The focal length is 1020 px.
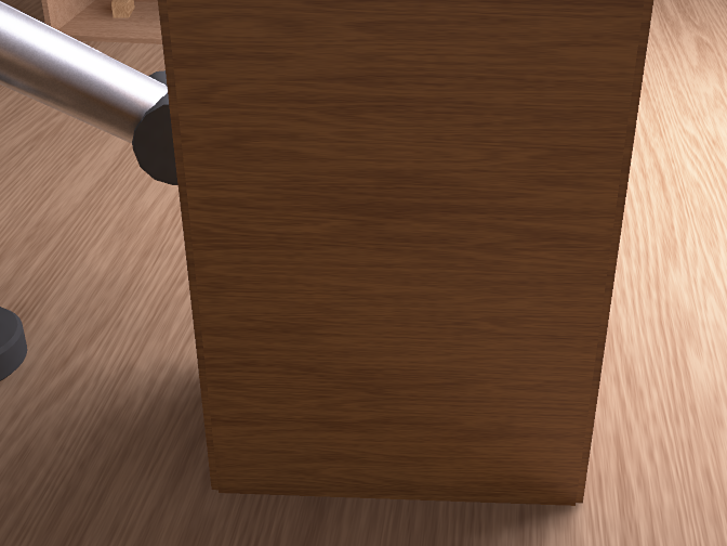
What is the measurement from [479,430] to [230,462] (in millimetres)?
206

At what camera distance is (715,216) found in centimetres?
127.9

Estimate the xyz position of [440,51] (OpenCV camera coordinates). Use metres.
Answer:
(0.049, -0.141, 0.651)

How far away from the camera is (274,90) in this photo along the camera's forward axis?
0.67 meters

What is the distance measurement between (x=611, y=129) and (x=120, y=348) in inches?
22.76

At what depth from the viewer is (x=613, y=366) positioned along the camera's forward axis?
39.68 inches

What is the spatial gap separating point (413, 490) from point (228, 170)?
1.038 ft

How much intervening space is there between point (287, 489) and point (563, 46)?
16.89 inches

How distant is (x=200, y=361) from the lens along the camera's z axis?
79.5 centimetres

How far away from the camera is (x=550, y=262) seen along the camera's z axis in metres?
0.73

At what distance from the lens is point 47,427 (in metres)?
0.94

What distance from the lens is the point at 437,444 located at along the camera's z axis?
818 millimetres

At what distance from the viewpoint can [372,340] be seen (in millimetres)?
770

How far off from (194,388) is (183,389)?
1.0 cm

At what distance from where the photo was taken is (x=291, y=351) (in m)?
0.78

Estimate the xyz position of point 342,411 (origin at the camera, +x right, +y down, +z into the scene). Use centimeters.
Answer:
(-1.7, 10.9, 80.7)

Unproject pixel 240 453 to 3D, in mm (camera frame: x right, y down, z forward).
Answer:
(-100, 147, 836)
